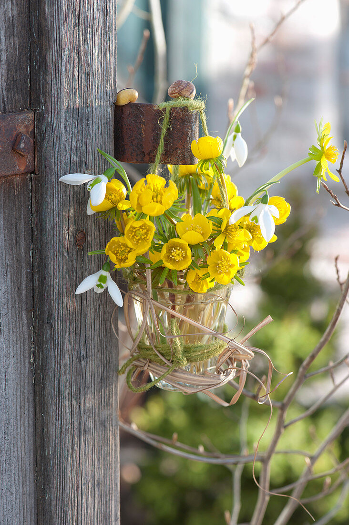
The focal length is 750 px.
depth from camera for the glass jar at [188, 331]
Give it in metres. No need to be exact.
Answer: 0.57 m.
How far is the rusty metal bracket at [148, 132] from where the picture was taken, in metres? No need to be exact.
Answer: 0.57 m.
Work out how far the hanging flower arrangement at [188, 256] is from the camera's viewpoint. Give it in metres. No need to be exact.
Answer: 0.53 m.
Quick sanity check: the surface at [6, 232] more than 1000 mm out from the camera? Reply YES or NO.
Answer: NO.
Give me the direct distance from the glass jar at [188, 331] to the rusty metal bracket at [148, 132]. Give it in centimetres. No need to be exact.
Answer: 15 cm.
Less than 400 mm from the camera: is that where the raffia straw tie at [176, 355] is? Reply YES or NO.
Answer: NO.
